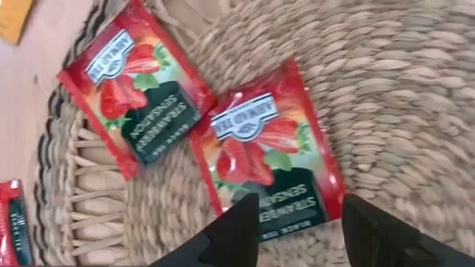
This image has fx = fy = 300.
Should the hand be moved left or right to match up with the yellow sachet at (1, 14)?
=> Pretty sure it's left.
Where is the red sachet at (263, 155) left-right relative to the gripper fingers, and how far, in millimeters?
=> It comes to 13 millimeters to the left.
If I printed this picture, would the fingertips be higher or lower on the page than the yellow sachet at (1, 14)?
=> The fingertips are lower in the picture.
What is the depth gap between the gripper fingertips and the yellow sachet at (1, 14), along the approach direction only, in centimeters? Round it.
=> Approx. 12 centimeters.
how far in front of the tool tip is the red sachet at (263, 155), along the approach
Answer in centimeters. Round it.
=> 4 centimeters forward.
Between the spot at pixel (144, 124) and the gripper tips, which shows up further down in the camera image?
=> The gripper tips are further down in the camera image.
